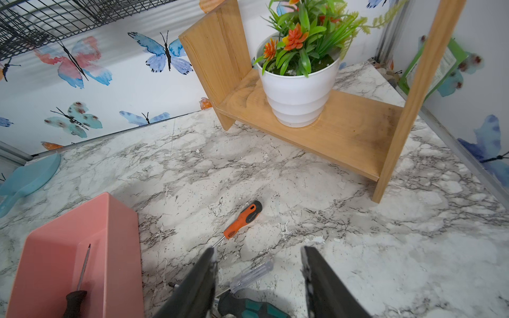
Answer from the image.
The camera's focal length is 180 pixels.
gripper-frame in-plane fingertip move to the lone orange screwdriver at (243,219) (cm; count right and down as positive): [-2.3, 14.6]
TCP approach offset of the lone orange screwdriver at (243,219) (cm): 17.9
